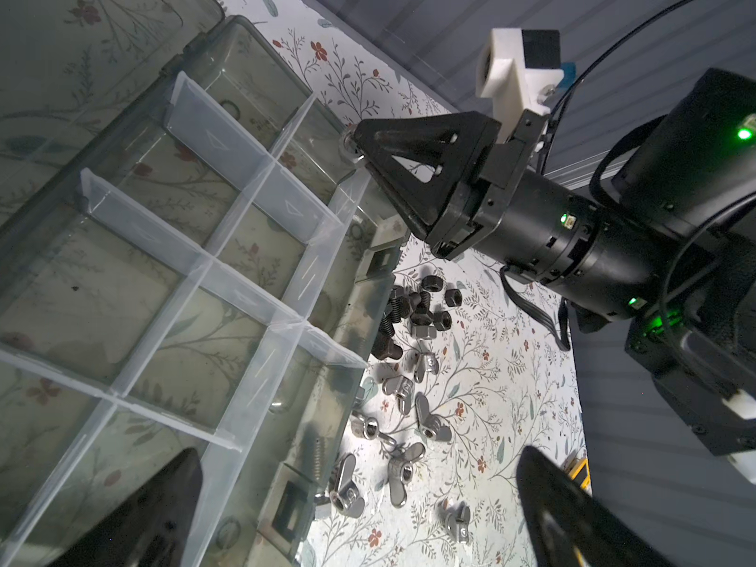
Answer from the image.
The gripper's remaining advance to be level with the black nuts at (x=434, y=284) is 256 mm.
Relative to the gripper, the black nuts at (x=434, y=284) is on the right.
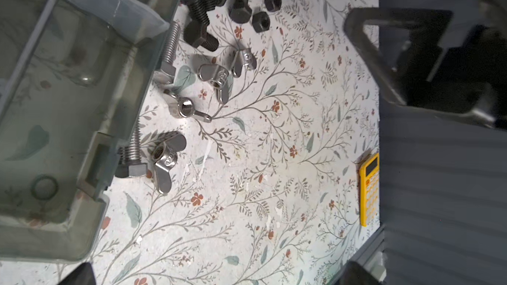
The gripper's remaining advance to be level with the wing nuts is 189 mm.
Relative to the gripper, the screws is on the left.
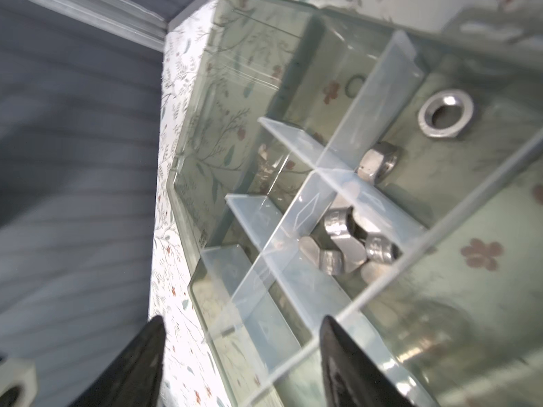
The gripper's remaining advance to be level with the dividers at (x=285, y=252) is 82 mm.
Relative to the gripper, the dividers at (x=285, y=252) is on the right.
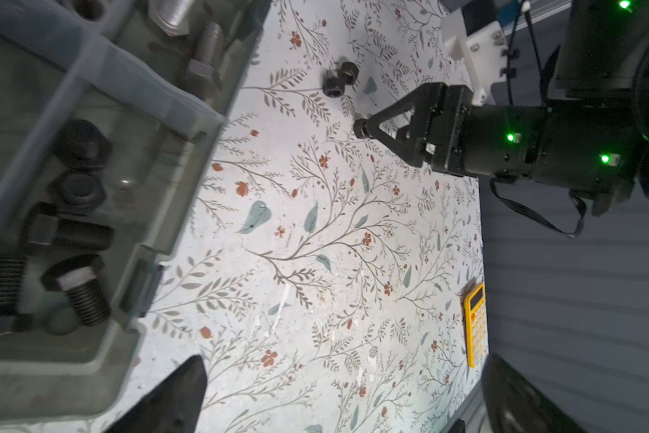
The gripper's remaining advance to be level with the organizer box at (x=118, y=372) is 28 mm.
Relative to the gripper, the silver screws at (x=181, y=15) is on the left.
